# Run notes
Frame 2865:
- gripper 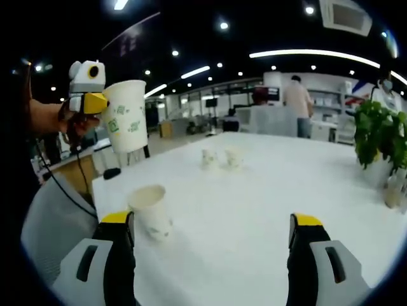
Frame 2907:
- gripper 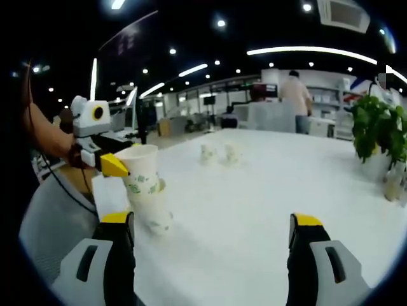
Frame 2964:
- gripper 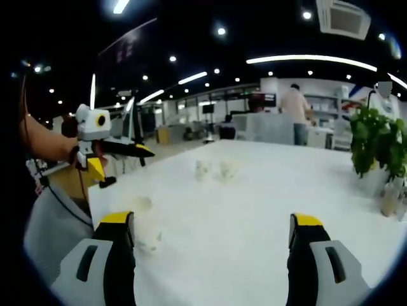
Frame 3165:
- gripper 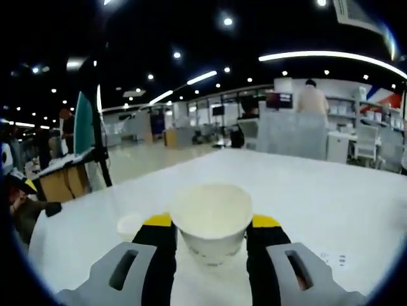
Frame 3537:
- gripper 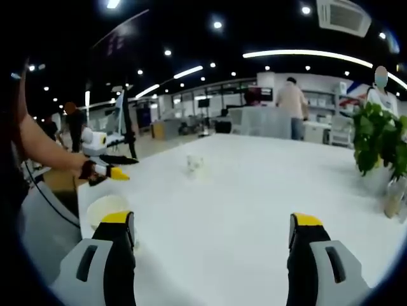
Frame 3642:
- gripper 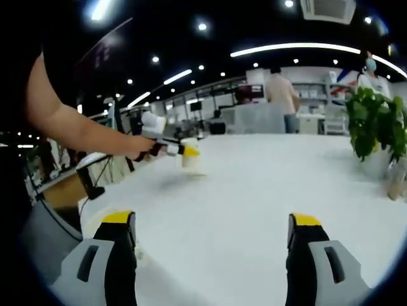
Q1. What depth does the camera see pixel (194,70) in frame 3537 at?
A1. 388.7 centimetres

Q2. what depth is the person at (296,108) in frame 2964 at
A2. 183.0 centimetres

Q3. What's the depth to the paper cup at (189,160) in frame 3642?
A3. 41.8 centimetres

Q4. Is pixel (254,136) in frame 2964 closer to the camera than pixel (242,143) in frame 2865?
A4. nope

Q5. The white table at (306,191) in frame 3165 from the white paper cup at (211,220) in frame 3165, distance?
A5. 37.7 centimetres

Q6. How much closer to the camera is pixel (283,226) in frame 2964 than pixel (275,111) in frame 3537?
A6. 73.4 centimetres

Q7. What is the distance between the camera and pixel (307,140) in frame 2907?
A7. 72.1 centimetres

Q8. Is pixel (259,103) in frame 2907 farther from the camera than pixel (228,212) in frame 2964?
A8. yep

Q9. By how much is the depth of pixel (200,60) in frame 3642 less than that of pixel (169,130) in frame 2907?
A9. 184.7 centimetres

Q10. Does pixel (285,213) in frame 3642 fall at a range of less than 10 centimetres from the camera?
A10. nope

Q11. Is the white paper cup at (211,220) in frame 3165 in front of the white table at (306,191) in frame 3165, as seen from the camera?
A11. yep

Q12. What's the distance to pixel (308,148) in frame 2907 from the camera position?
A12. 56.7 centimetres

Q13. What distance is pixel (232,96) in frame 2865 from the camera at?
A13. 560.2 centimetres

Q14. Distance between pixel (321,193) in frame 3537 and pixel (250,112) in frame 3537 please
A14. 94.9 centimetres

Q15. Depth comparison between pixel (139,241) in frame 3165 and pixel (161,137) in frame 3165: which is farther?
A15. pixel (161,137) in frame 3165

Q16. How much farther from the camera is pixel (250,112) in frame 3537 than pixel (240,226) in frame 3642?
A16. 86.1 centimetres

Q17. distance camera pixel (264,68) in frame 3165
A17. 360.6 centimetres

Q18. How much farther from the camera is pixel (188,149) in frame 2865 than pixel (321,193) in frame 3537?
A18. 54.1 centimetres

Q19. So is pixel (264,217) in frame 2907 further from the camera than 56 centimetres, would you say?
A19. nope

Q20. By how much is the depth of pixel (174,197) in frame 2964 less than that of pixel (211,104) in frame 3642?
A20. 534.2 centimetres

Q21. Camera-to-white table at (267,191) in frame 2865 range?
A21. 33.5 centimetres

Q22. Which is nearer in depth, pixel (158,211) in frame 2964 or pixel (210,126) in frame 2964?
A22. pixel (158,211) in frame 2964

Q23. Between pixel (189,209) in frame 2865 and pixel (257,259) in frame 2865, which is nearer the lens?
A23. pixel (257,259) in frame 2865

